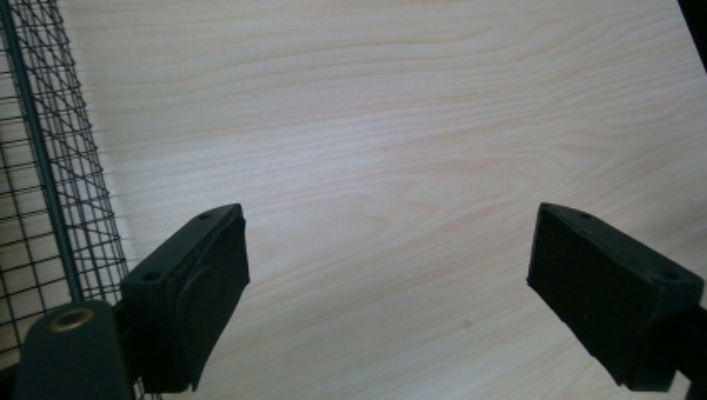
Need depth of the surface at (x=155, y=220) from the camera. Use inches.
Around 8.2in.
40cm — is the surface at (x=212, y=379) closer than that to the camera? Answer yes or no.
Yes.
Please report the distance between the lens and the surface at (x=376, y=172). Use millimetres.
Around 258mm.
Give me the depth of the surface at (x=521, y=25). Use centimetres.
Around 32.7cm.
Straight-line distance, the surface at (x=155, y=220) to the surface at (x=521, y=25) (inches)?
Around 13.3in.
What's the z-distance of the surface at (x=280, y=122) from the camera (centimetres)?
Around 24.3cm.
